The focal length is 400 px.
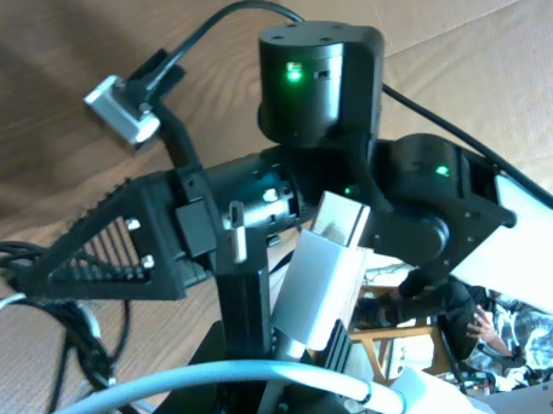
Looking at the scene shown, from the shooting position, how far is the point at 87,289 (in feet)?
0.679

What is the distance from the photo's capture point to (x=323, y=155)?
9.70 inches

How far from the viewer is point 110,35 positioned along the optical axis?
40.0cm

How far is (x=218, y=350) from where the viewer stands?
7.7 centimetres

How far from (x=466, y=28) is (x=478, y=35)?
0.025 meters

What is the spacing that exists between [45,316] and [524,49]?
0.822m

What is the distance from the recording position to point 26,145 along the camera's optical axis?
0.302 metres

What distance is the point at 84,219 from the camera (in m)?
0.202

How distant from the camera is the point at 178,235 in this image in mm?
204

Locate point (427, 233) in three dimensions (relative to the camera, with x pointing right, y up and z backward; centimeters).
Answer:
(8.1, -1.4, -21.6)

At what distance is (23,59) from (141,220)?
224mm

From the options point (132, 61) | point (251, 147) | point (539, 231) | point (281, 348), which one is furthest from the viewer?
point (251, 147)

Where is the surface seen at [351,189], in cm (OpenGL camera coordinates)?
(4.4, 1.1, -24.1)

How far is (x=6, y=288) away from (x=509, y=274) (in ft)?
1.082

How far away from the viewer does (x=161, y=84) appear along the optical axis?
22.4cm

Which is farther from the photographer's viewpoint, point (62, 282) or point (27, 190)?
point (27, 190)

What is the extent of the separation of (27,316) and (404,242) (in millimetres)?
267

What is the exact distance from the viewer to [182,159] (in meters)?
0.220

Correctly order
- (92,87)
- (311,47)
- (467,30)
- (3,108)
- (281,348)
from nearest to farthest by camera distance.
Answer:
(281,348) < (311,47) < (3,108) < (92,87) < (467,30)

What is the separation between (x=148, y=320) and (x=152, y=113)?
225 millimetres

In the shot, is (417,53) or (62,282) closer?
(62,282)

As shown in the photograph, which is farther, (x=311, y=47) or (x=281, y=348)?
(x=311, y=47)

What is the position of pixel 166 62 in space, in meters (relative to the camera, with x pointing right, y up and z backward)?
(-0.064, 0.084, -0.225)
